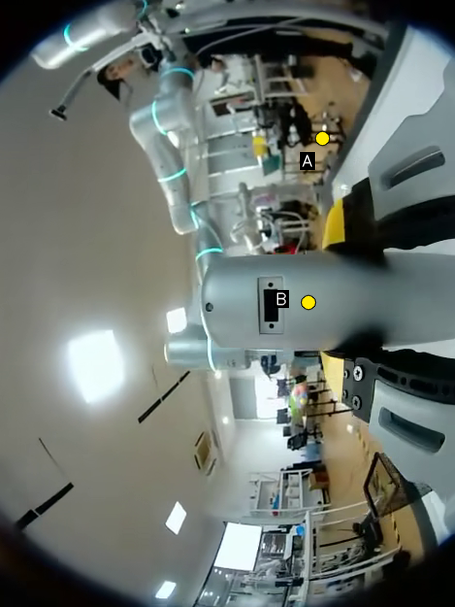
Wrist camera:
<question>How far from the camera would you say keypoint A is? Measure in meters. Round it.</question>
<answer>1.6</answer>
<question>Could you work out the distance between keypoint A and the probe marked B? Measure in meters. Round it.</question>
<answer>2.7</answer>
